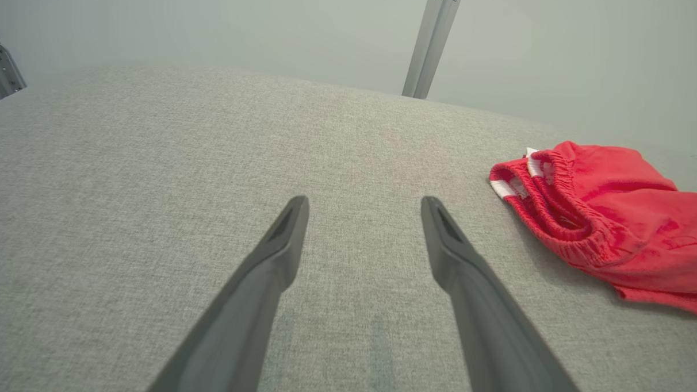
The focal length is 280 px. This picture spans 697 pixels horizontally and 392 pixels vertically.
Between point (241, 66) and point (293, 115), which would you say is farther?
point (241, 66)

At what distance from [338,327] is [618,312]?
0.18 m

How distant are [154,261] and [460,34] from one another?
0.71m

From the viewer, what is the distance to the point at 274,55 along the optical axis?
2.087 feet

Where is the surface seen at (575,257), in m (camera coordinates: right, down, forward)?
(0.139, 0.038, 0.165)

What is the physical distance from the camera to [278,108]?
0.954 feet

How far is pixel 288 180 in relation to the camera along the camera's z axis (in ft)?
0.69

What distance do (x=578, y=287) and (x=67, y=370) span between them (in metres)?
0.28

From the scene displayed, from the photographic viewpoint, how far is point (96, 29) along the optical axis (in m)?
0.59

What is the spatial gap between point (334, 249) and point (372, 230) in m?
0.03

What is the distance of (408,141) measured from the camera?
278mm

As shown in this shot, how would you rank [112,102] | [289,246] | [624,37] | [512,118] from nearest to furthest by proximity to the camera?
[289,246]
[112,102]
[512,118]
[624,37]

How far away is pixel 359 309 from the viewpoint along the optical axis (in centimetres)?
15.3

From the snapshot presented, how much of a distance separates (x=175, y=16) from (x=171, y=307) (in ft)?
2.25

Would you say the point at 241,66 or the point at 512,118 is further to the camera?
the point at 241,66

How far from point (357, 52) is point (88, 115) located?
0.53 meters

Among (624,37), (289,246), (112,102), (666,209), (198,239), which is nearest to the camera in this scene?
(289,246)

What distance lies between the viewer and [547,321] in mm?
162

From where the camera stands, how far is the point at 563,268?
0.623 feet

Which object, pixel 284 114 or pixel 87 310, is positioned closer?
pixel 87 310

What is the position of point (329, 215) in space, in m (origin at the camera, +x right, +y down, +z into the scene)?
(-0.013, 0.013, 0.194)

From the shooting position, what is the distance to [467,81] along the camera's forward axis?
2.245ft

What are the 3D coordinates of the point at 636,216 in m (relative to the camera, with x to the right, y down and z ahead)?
(0.196, 0.014, 0.178)
